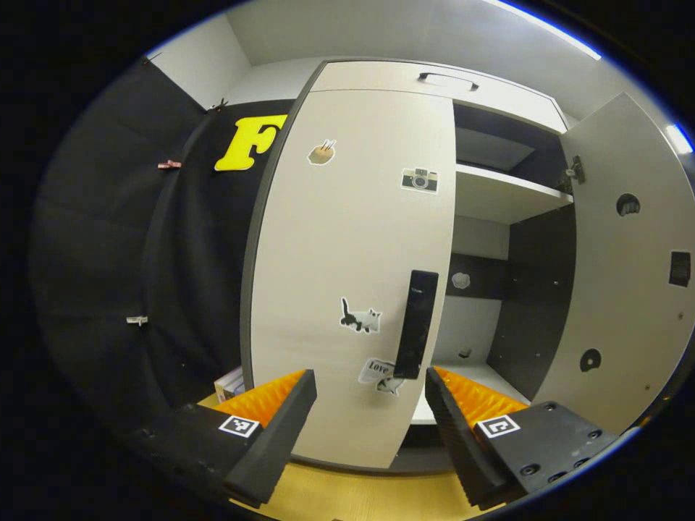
### Please compare pixel <330, 320> and pixel <454, 285> and say which is nearer to the camera.
pixel <330, 320>

### What's the depth of pixel <320, 412> in this frame (metres)?
0.287

### So how far away from us is pixel <551, 245> in this picture (metres)?
0.321

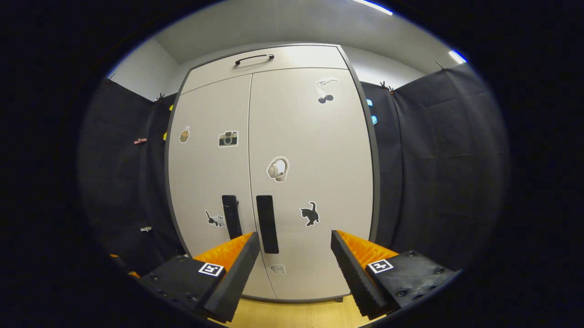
### What's the depth of pixel <225, 214> in this frame (metres)?
0.248

### So how far away from us is pixel <351, 100> in this picture (metres)?
0.256

